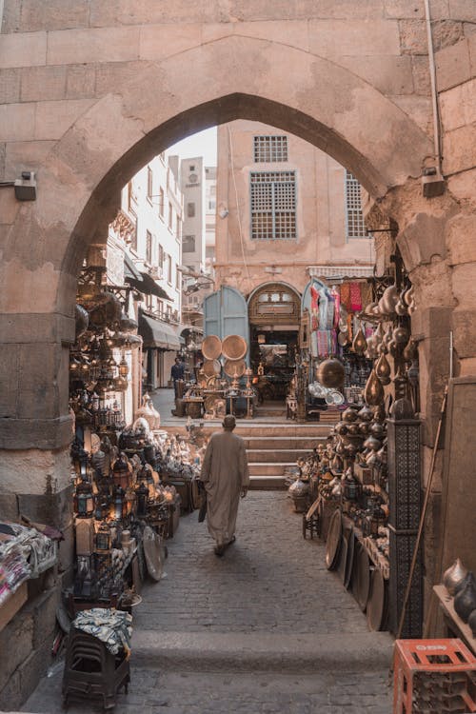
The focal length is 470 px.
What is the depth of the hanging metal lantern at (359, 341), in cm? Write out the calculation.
Edges: (360, 328), (359, 354)
True span ≈ 36.7 cm
Span in the image = √((360 - 359)² + (354 - 328)²) = 26 px
Distance from the camera = focal length · true span / span in the image = 470 · 36.7 / 26 = 663.4 cm
